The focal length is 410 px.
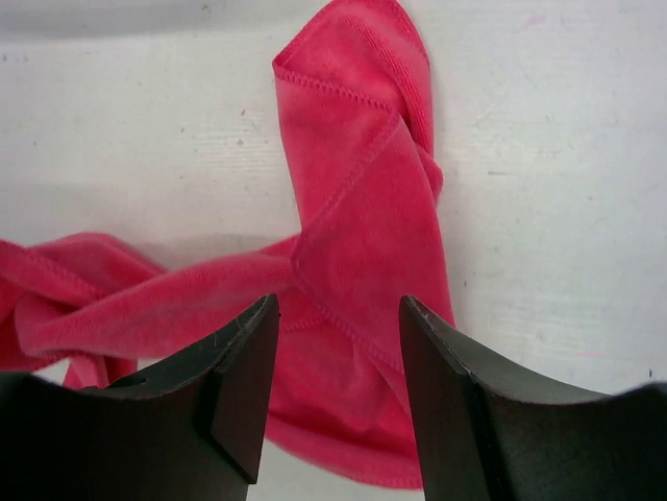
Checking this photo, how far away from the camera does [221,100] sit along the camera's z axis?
260mm

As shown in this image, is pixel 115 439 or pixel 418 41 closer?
pixel 115 439

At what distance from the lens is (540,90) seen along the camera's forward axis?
0.224 m

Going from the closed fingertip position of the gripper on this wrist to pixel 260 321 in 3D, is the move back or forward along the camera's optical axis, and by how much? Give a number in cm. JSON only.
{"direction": "back", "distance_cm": 3.4}

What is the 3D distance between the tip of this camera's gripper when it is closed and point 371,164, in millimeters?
90

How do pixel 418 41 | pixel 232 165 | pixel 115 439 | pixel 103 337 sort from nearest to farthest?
pixel 115 439 → pixel 103 337 → pixel 418 41 → pixel 232 165

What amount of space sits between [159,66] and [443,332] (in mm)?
259

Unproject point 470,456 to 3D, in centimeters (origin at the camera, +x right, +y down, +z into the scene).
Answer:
(2.2, 3.4, 6.9)

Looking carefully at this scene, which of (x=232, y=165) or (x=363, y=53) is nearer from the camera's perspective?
(x=363, y=53)

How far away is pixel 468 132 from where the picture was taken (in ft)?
0.766

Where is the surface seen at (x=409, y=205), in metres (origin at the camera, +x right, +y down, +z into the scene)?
(0.035, -0.027, 0.212)

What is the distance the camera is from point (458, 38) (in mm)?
229

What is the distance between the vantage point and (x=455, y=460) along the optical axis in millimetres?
77

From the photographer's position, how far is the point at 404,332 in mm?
141

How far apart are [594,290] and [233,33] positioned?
0.867 ft

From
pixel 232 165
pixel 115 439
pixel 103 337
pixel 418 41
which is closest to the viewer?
pixel 115 439

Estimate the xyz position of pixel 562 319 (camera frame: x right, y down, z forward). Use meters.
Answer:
(0.127, 0.036, 0.235)

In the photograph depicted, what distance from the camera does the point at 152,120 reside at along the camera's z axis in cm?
27.1

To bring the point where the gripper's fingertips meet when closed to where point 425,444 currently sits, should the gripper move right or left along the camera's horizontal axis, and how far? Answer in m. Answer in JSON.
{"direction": "right", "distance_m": 0.023}

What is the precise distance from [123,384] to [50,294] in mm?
181

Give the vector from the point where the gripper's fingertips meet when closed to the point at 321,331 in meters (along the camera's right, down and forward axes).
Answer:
(-0.011, 0.028, 0.106)

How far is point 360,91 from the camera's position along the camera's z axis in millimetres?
233

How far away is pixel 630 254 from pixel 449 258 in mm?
97

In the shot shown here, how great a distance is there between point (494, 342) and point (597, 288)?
0.212 ft

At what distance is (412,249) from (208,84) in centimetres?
16.8

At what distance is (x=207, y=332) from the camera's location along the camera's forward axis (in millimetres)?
235
